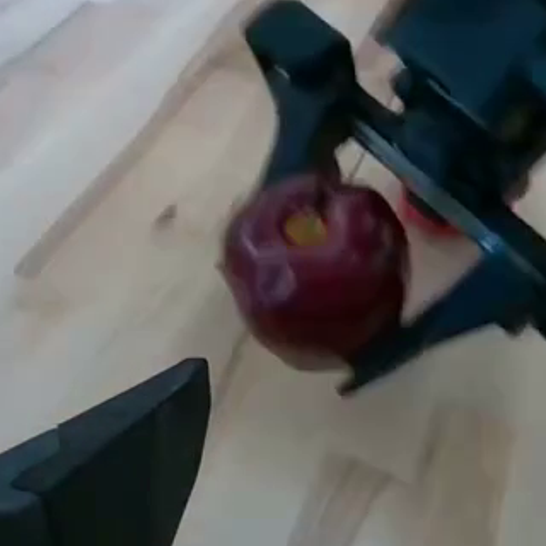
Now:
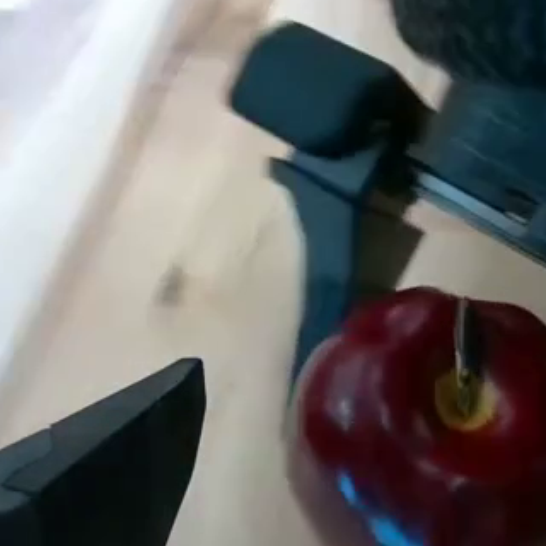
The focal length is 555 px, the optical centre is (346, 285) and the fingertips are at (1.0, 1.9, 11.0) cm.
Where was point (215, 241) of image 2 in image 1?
[203, 196]
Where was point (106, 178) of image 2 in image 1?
[139, 137]
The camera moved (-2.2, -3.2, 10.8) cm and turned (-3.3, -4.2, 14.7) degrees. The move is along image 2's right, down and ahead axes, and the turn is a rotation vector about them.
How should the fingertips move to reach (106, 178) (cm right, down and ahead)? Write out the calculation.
Same point in image 1: (139, 137)
Lens distortion: small
With the camera's turn undone = (139, 137) rotated by (3.3, 4.2, -14.7) degrees = (147, 159)
Shift in x = 147 − 106 = 41 px
Pixels from centre = 147 − 346 = -199 px
Depth = (focal length × move right − pixels from centre × move ahead) ÷ shift = (555 × (-2.2) − (-199) × 10.8) ÷ 41 = (-1221 − (-2149.2)) ÷ 41 = 928.2 ÷ 41 = 22.6 cm
Right of the camera = (x − centre x) × depth ÷ focal length = (106 − 346) × 22.6 ÷ 555 = -9.8 cm
Down from the camera = (y − centre y) × depth ÷ focal length = (178 − 285) × 22.6 ÷ 555 = -4.4 cm
Offset = (right, down, depth) − fingertips = (-9.8, -4.4, 22.6) − (1.0, 1.9, 11.0) = (-10.8, -6.3, 11.6) cm
Would closing now pinch that exact spot? no
